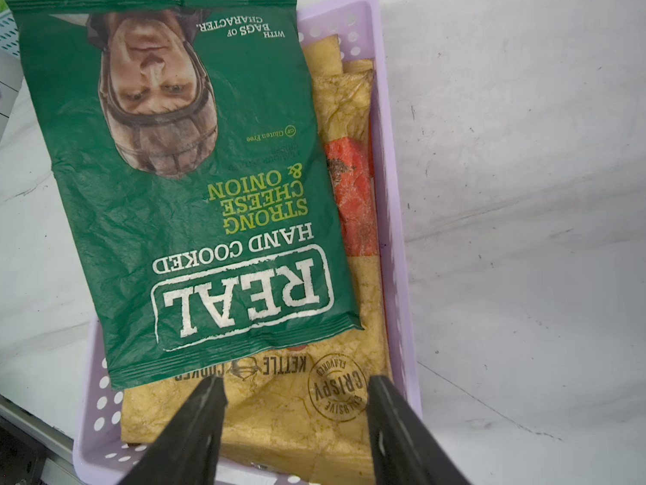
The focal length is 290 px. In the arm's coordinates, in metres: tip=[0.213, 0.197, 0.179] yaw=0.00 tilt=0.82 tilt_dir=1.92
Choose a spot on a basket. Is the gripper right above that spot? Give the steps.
Basket: pixel (347, 16)
Going straight down, the gripper lands at: (358, 353)
Error right in the image ≈ 0.011 m (measured parallel to the ground, though from here the point appears left of the landing spot)
Error up in the image ≈ 0.241 m
Image right, in the arm's axes = (cos(yaw), sin(yaw)) = (cos(0.00), sin(0.00)) = (1.000, 0.000)
Image up, in the arm's axes = (-sin(yaw), cos(yaw)) = (0.000, 1.000)
Move = error right · image right + error up · image up = 0.011 · (1.000, 0.000) + 0.241 · (0.000, 1.000) = (0.011, 0.241) m
New position = tip + move = (0.213, 0.197) + (0.011, 0.241) = (0.224, 0.438) m
Length of the move = √(0.011² + 0.241²) = 0.241 m
Lined up (within 0.02 m)? 0.241 ≥ 0.02, so no
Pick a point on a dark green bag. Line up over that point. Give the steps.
Dark green bag: pixel (169, 83)
Going straight down, the gripper lands at: (358, 353)
Error right in the image ≈ -0.105 m
Error up in the image ≈ 0.166 m
Image right, in the arm's axes = (cos(yaw), sin(yaw)) = (cos(0.00), sin(0.00)) = (1.000, 0.000)
Image up, in the arm's axes = (-sin(yaw), cos(yaw)) = (0.000, 1.000)
Move = error right · image right + error up · image up = -0.105 · (1.000, 0.000) + 0.166 · (0.000, 1.000) = (-0.105, 0.166) m
New position = tip + move = (0.213, 0.197) + (-0.105, 0.166) = (0.108, 0.363) m
Length of the move = √((-0.105)² + 0.166²) = 0.196 m
Already lined up (within 0.02 m)? 0.196 ≥ 0.02, so no
